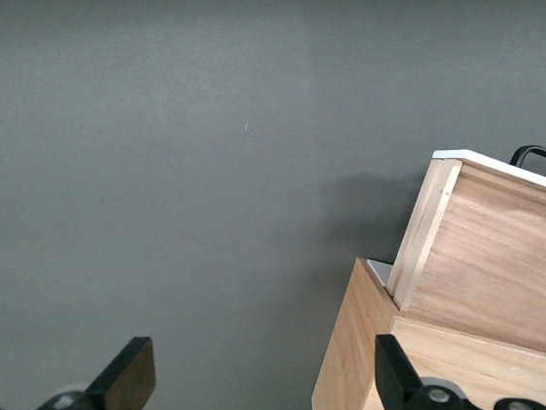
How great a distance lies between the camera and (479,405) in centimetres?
38.1

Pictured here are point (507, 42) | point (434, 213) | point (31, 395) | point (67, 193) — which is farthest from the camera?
point (31, 395)

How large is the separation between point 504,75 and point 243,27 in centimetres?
37.2

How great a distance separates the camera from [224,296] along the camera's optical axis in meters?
0.597

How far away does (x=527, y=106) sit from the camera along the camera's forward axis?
0.530 metres

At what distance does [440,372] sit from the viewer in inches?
14.78

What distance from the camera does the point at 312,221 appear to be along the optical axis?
571 millimetres

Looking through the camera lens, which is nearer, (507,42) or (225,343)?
(507,42)

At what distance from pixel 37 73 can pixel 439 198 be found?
557 mm

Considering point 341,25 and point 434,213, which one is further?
point 341,25

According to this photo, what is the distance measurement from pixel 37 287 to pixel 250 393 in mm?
380

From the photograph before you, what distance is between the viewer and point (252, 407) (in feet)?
2.066

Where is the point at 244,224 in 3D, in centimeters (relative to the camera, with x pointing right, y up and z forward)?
(-4.2, -2.9, 57.6)

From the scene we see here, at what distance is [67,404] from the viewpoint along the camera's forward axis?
4.12 inches

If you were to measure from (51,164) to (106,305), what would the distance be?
23.0 cm

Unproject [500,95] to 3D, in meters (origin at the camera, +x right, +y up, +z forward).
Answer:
(0.325, 0.156, 0.530)

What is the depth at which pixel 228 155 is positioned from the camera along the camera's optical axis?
55.9 cm

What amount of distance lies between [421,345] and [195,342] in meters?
0.375

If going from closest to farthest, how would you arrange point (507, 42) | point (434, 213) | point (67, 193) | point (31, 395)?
1. point (434, 213)
2. point (507, 42)
3. point (67, 193)
4. point (31, 395)

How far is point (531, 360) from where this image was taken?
37.0 centimetres

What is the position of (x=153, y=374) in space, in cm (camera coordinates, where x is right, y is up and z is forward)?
(-4.8, -6.8, 15.2)

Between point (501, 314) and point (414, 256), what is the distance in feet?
0.552

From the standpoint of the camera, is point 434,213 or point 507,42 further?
point 507,42
